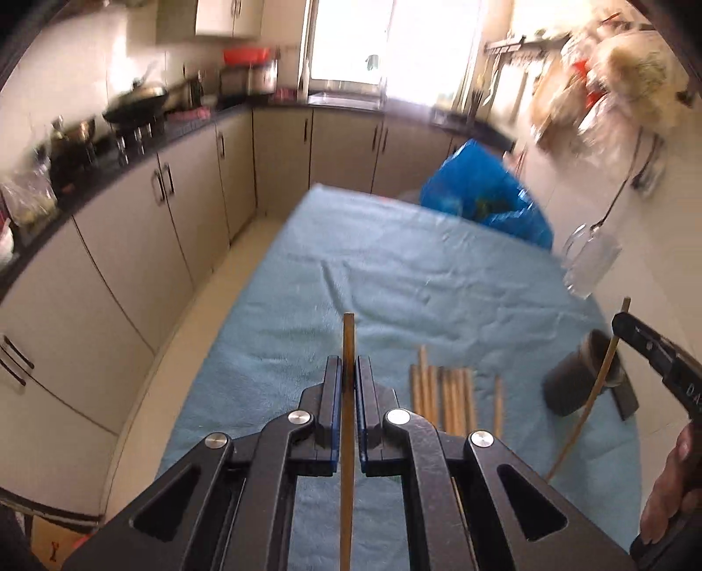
farther from viewpoint pixel (257, 134) vs pixel (535, 395)	pixel (257, 134)
the desk at (395, 281) depth from viewpoint (inches)	15.1
pixel (282, 334) depth value (inches)	11.8
relative depth pixel (506, 112) wrt pixel (458, 210) (inches)	13.8
pixel (311, 198) camera range (inches)	20.4
depth of pixel (289, 190) (inches)	61.3
point-to-point distance pixel (257, 134)–the desk at (395, 281) (inches)	55.5
